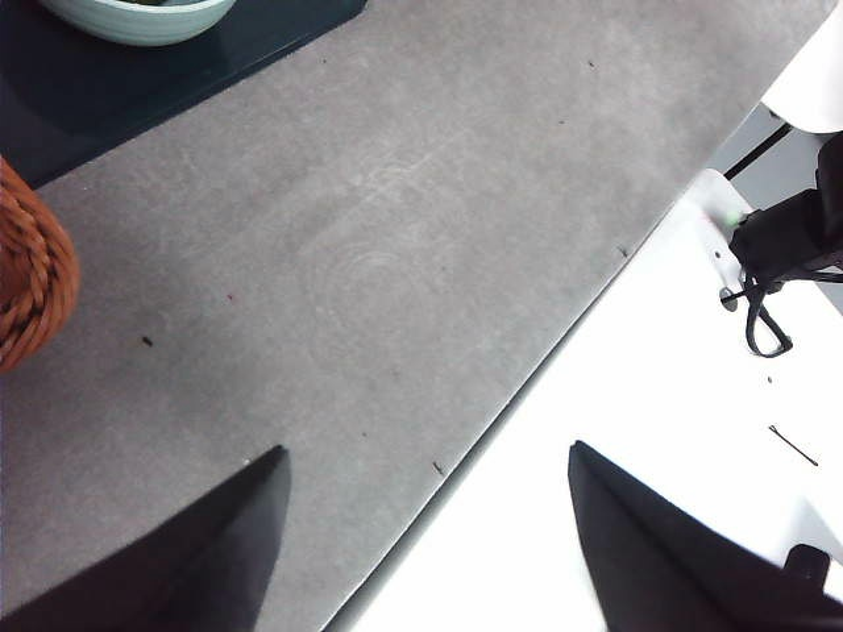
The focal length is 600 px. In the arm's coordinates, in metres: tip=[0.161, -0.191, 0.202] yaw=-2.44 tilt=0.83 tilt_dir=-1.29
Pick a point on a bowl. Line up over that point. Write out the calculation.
Bowl: pixel (121, 29)
Where the gripper would land: (276, 517)
Error right in the image ≈ -0.100 m
Error up in the image ≈ 0.219 m
Image right, in the arm's axes = (cos(yaw), sin(yaw)) = (cos(-2.44), sin(-2.44)) = (-0.764, -0.645)
Image up, in the arm's axes = (-sin(yaw), cos(yaw)) = (0.645, -0.764)
Move = error right × image right + error up × image up = -0.100 × (-0.764, -0.645) + 0.219 × (0.645, -0.764) = (0.218, -0.103) m
Goal = tip + move = (0.161, -0.191) + (0.218, -0.103) = (0.379, -0.294) m
Distance to move = √(0.218² + (-0.103)²) = 0.241 m
Lined up before moving (within 0.02 m)? 0.241 ≥ 0.02, so no
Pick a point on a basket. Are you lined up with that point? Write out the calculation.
Basket: pixel (40, 266)
Where the gripper would land: (276, 517)
Error right in the image ≈ -0.101 m
Error up in the image ≈ 0.077 m
Image right, in the arm's axes = (cos(yaw), sin(yaw)) = (cos(-2.44), sin(-2.44)) = (-0.764, -0.645)
Image up, in the arm's axes = (-sin(yaw), cos(yaw)) = (0.645, -0.764)
Move = error right × image right + error up × image up = -0.101 × (-0.764, -0.645) + 0.077 × (0.645, -0.764) = (0.127, 0.006) m
Goal = tip + move = (0.161, -0.191) + (0.127, 0.006) = (0.288, -0.185) m
Distance to move = √(0.127² + 0.006²) = 0.127 m
Lined up (within 0.02 m)? 0.127 ≥ 0.02, so no
